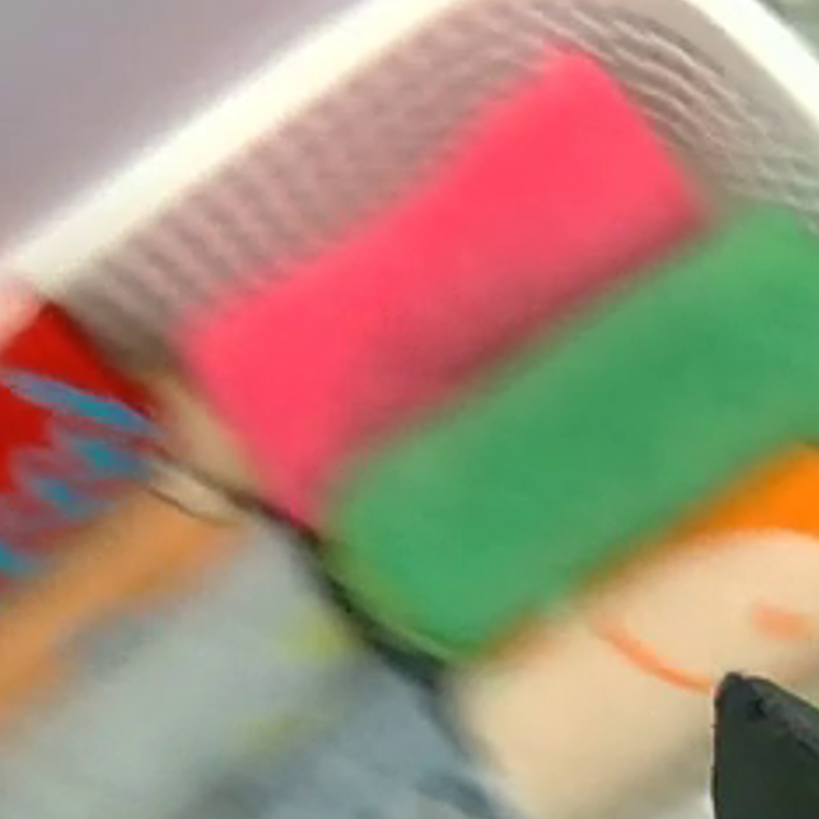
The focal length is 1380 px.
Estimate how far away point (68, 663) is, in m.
0.422
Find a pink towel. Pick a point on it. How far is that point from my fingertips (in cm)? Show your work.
Where the fingertips would meet: at (315, 700), depth ≈ 14.9 cm
Pink towel: at (558, 194), depth ≈ 39.6 cm
Ahead = object depth - fingertip depth = 39.6 - 14.9 = 24.7 cm
Right of the fingertips ≈ 6.0 cm
Down from the fingertips ≈ -11.7 cm
Distance = √(ahead² + right² + down²) = √(24.7² + 6.0² + (-11.7)²) = 28.0 cm
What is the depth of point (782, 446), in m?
0.370
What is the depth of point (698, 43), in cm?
38.2
